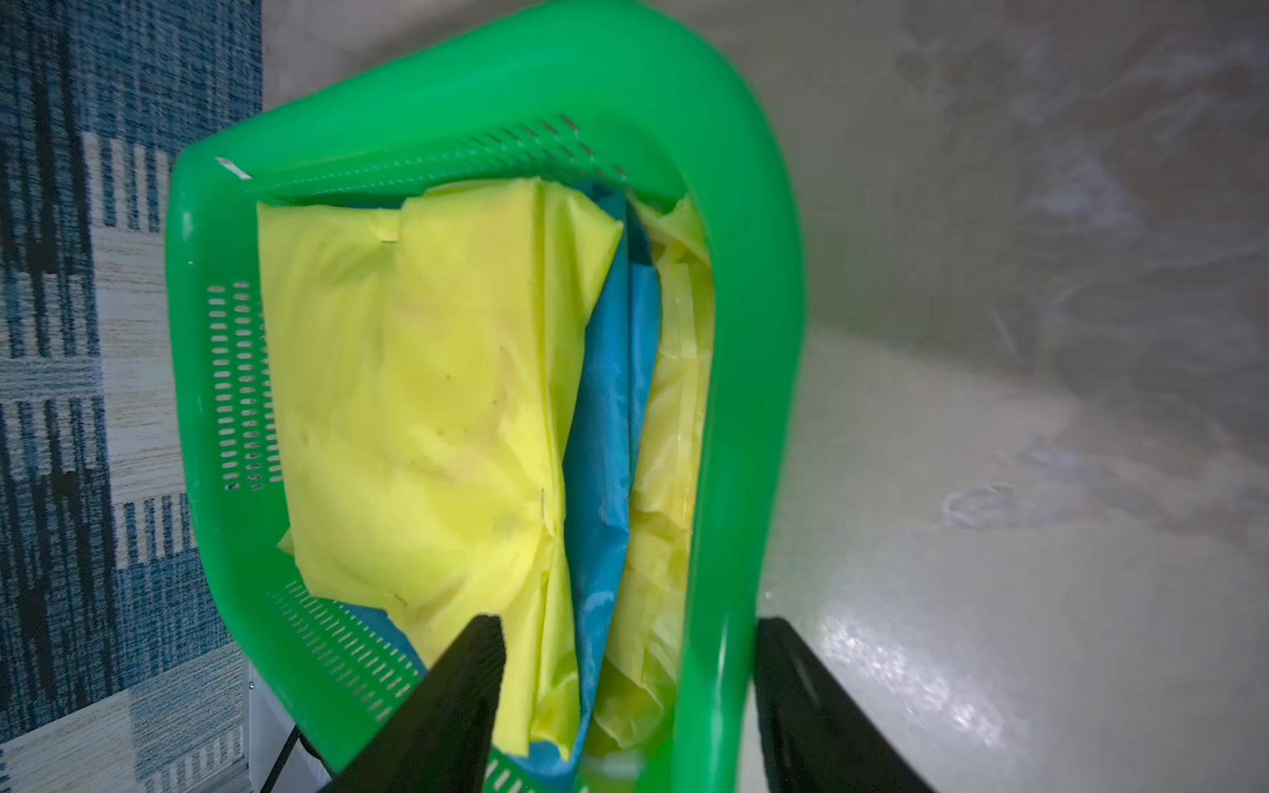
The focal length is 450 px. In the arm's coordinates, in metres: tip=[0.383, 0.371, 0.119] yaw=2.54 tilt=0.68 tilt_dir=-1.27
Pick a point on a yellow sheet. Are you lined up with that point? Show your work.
Yellow sheet: at (429, 304)
Going straight down, the gripper lands at: (767, 512)
Offset right in the image ~ -0.106 m
Offset up in the image ~ 0.077 m
Image right, in the arm's axes = (cos(yaw), sin(yaw)) = (cos(2.54), sin(2.54)) = (-0.824, 0.566)
Image up, in the arm's axes = (-sin(yaw), cos(yaw)) = (-0.566, -0.824)
Move = offset right * image right + offset up * image up = -0.106 * (-0.824, 0.566) + 0.077 * (-0.566, -0.824) = (0.044, -0.123) m
Goal = tip + move = (0.383, 0.371) + (0.044, -0.123) = (0.427, 0.248) m
Distance to move = sqrt(0.044**2 + (-0.123)**2) = 0.131 m
Lined up (within 0.02 m)? 0.131 >= 0.02, so no
